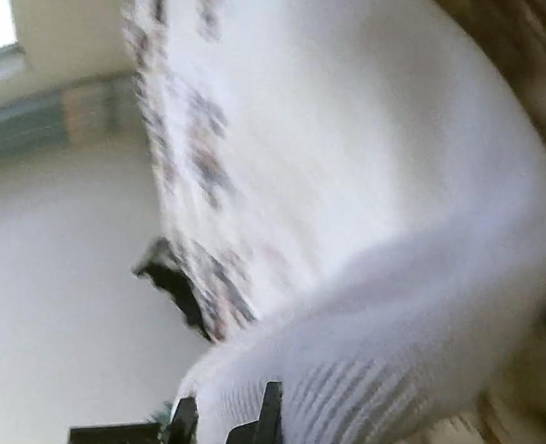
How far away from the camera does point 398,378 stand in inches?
3.24

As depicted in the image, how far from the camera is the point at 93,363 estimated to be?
1607 millimetres

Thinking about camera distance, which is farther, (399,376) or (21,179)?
(21,179)

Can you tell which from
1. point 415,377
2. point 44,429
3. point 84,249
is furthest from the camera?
point 84,249

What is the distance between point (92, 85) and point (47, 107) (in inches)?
10.54

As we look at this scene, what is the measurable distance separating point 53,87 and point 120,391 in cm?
163.5

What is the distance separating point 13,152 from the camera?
1.862 metres

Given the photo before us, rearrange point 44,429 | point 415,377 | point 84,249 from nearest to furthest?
point 415,377, point 44,429, point 84,249

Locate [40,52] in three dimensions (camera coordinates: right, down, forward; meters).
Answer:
(-1.185, -0.916, 1.562)

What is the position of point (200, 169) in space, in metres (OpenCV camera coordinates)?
(-0.108, -0.080, 0.568)

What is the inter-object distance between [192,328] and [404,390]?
6.177 ft

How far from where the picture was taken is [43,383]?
4.801 feet

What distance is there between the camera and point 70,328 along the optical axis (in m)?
1.640

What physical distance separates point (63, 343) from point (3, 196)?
3.145 ft

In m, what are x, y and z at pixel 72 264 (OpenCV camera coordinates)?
(-1.043, 0.177, 1.792)

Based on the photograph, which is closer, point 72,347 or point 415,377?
point 415,377

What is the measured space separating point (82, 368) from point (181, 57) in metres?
1.569

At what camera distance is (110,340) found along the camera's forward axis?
5.514 ft

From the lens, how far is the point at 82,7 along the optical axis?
4.779 ft

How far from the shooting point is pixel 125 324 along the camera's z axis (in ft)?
5.721

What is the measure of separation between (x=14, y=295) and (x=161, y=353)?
33.73 inches

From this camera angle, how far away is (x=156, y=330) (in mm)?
1790

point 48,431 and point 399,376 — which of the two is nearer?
point 399,376
